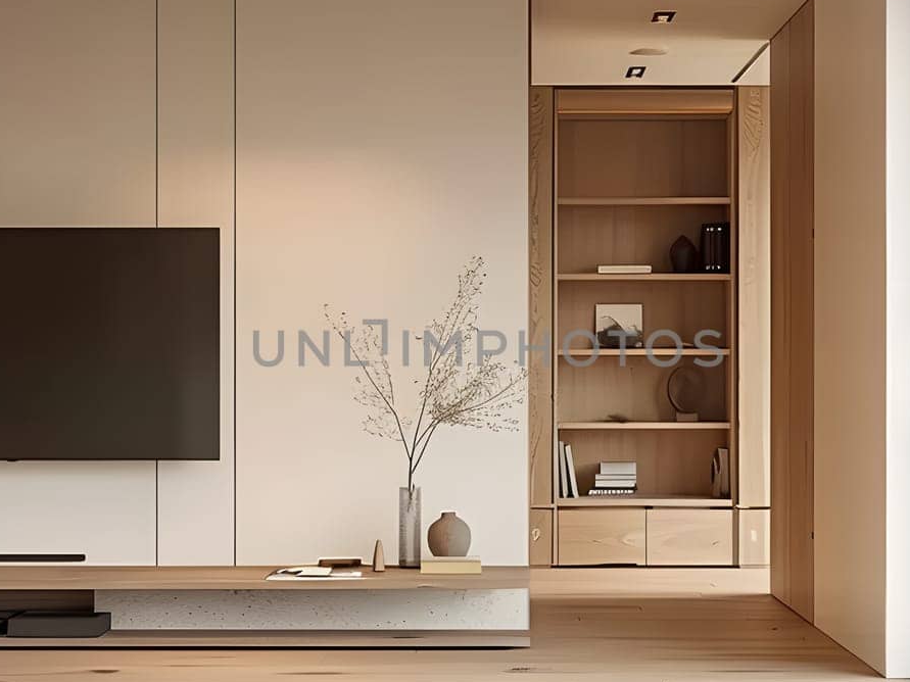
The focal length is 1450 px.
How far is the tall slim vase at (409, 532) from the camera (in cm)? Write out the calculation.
Edges: (410, 486), (410, 569)
True size ≈ 32.2 cm
Apparent size = 569 - 486 = 83 px
Distance from the camera = focal length · true size / apparent size = 1450 · 32.2 / 83 = 562.5 cm
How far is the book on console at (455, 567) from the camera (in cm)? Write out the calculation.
Edges: (420, 566), (482, 566)
True size ≈ 23.7 cm
Apparent size = 482 - 420 = 62 px
Distance from the camera = focal length · true size / apparent size = 1450 · 23.7 / 62 = 554.3 cm
